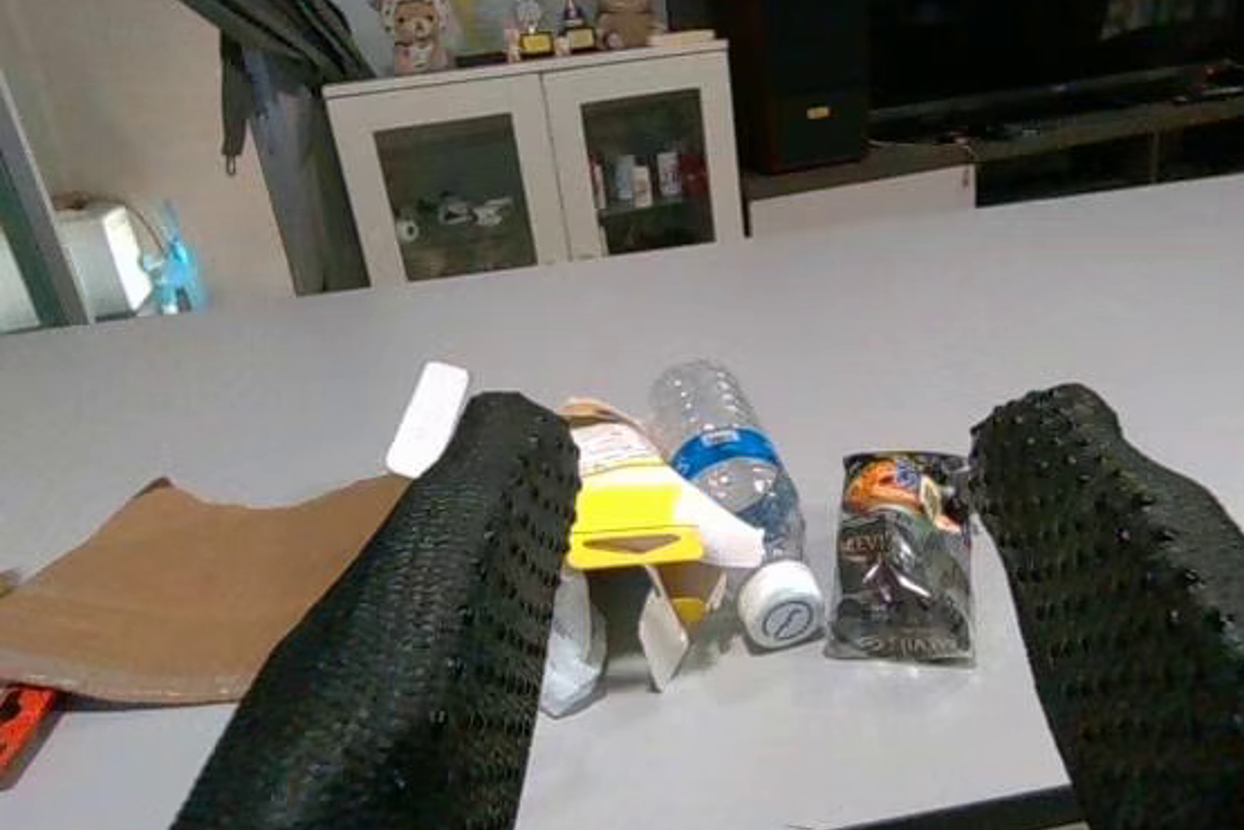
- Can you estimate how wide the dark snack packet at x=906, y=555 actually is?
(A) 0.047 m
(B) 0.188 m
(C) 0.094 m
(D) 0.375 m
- (A) 0.047 m
